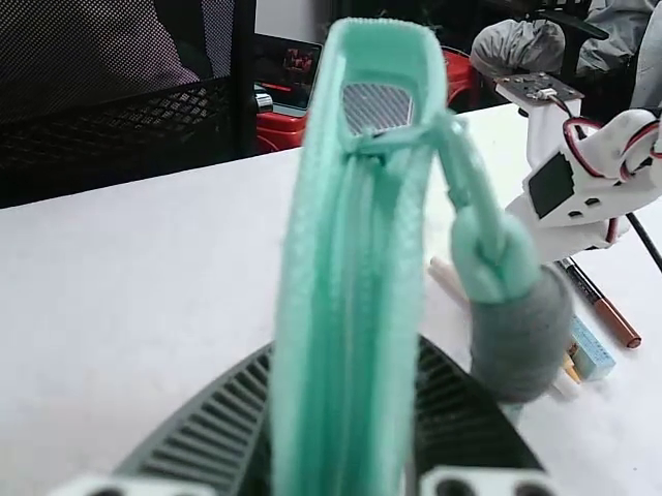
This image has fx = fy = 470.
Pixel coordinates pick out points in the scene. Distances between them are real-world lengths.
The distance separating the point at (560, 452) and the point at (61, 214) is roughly 43.5 centimeters.
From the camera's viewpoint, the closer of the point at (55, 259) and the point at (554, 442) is the point at (554, 442).
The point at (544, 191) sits 28.2 centimeters from the camera.
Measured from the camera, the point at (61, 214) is 42.9 centimeters away.
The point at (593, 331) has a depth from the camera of 34.4 centimeters.
